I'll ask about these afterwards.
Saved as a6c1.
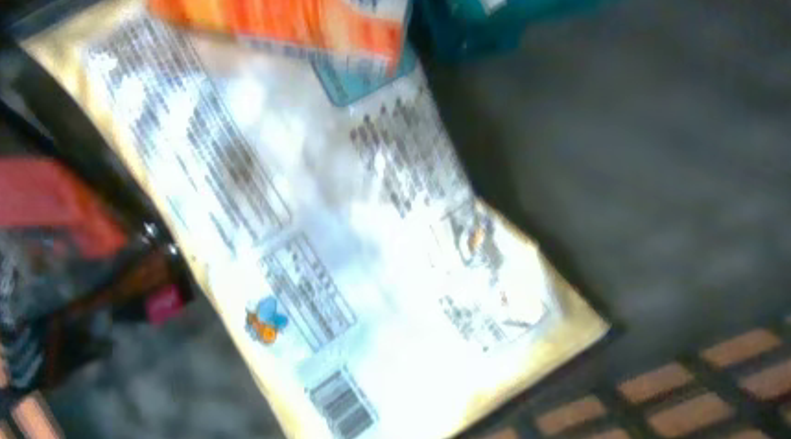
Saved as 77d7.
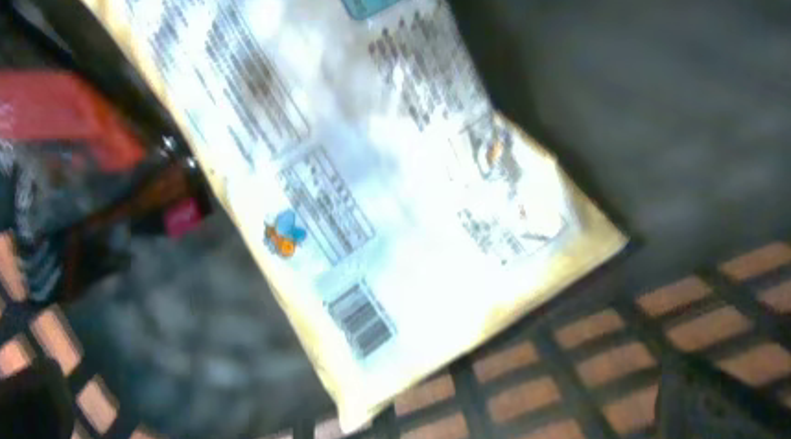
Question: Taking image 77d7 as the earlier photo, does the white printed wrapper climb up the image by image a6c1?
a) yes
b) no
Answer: b

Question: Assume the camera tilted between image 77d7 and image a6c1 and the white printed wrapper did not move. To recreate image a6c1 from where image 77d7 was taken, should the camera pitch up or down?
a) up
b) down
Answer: a

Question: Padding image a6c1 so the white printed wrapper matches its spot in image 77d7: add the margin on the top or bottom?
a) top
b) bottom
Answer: b

